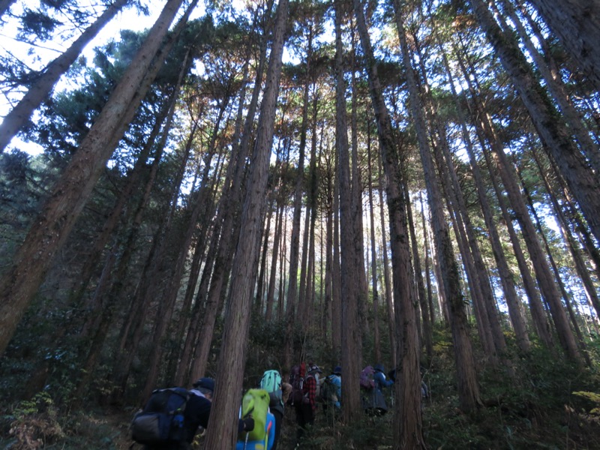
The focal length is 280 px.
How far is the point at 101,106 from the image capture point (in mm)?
10648

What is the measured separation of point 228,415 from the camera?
3.03 metres

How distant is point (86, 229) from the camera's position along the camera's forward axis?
39.9ft

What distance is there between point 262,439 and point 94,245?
26.1ft

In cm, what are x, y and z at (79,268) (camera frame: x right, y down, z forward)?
(-1105, 220, 1386)

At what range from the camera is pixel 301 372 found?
21.2ft

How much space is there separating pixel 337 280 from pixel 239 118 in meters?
8.09

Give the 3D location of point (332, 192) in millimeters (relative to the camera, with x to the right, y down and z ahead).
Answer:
(2089, -2089, 17672)

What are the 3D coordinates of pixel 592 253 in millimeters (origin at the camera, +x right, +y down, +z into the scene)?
(10047, 993, 9492)

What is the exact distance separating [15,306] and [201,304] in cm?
562

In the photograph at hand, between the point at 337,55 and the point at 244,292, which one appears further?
the point at 337,55

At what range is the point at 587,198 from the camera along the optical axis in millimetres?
3922

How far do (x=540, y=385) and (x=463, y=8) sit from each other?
13.3m

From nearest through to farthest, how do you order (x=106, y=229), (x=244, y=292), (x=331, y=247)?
(x=244, y=292) → (x=106, y=229) → (x=331, y=247)

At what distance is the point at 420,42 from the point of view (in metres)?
12.4

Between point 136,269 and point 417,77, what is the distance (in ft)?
57.0

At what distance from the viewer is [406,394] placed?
4.02 m

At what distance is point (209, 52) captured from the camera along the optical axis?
1314 centimetres

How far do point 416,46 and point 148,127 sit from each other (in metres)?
11.9

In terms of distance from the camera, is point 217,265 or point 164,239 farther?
point 164,239

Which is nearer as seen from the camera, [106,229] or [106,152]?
[106,152]

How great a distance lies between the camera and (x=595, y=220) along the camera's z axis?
372cm

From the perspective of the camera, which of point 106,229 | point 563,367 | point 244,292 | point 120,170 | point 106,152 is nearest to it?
point 244,292
